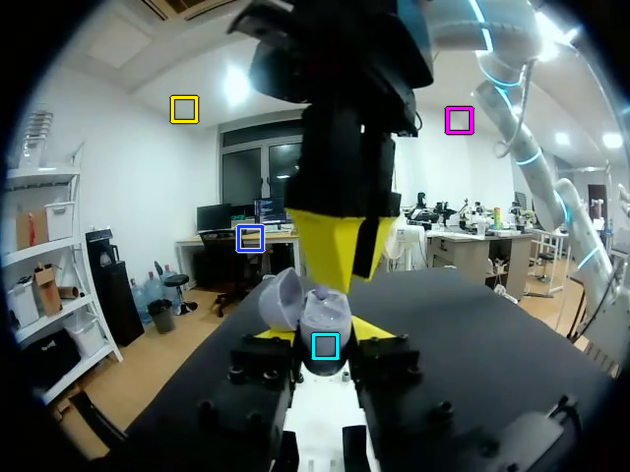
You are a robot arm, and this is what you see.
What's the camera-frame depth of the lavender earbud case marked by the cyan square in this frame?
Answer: Relative to the camera, the lavender earbud case marked by the cyan square sits at a depth of 0.09 m.
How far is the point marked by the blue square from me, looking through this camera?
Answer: In camera coordinates, the point marked by the blue square has a depth of 2.09 m.
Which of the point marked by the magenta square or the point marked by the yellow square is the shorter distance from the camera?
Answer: From the camera's viewpoint, the closer of the point marked by the magenta square and the point marked by the yellow square is the point marked by the yellow square.
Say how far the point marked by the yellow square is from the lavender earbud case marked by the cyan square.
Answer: A straight line from the point marked by the yellow square to the lavender earbud case marked by the cyan square would be 3.13 m long.
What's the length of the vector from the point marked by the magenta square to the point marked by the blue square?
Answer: The point marked by the magenta square and the point marked by the blue square sit about 3.35 m from each other.
